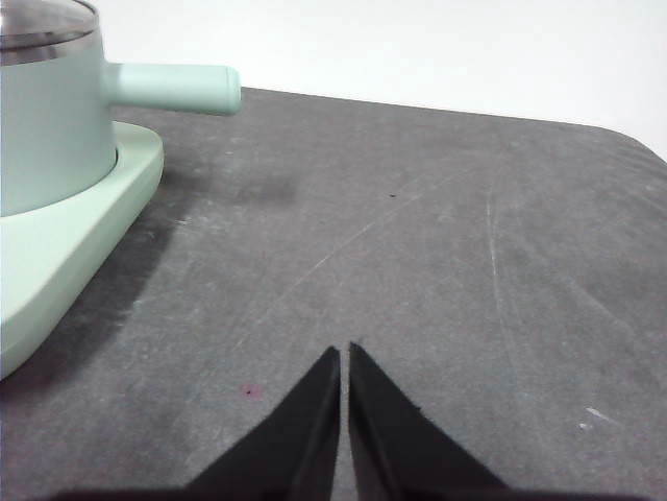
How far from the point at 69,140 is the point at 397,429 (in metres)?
0.267

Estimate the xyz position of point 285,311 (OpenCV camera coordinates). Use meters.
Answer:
(-0.036, 0.040, 0.300)

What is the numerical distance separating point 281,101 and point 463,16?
26.4 cm

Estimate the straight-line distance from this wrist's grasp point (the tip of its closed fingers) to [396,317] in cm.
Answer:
18.7

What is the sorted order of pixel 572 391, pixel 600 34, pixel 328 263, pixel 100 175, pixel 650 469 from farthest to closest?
1. pixel 600 34
2. pixel 328 263
3. pixel 100 175
4. pixel 572 391
5. pixel 650 469

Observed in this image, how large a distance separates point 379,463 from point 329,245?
291mm

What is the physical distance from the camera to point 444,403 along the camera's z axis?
254 mm

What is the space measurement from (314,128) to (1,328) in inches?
16.79

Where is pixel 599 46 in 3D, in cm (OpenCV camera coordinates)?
(34.6, -27.2, 63.4)

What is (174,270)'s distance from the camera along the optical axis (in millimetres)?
321

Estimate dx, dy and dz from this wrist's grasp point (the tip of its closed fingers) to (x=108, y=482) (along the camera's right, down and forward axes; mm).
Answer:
(-100, 70, 78)

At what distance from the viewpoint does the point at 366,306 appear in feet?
1.024

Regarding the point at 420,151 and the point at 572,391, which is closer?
the point at 572,391

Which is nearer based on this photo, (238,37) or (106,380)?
(106,380)

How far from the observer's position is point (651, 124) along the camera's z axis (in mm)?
687

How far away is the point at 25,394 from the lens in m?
0.231

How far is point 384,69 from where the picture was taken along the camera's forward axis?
661mm

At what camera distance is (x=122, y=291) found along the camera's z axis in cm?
29.9

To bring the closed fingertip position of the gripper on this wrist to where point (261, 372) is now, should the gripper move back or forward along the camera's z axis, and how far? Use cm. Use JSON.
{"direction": "forward", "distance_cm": 13.5}

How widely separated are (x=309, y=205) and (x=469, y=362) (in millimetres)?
202

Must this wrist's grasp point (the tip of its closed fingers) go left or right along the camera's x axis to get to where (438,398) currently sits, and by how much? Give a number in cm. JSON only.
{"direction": "right", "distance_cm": 5.1}

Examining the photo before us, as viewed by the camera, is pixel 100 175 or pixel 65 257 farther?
pixel 100 175

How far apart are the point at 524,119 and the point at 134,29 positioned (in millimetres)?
563

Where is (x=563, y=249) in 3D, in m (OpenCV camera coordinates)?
(0.187, 0.001, 0.399)

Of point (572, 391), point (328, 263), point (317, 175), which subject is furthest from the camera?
point (317, 175)

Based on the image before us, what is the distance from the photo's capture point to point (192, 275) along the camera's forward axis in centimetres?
31.9

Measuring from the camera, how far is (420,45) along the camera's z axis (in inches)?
25.30
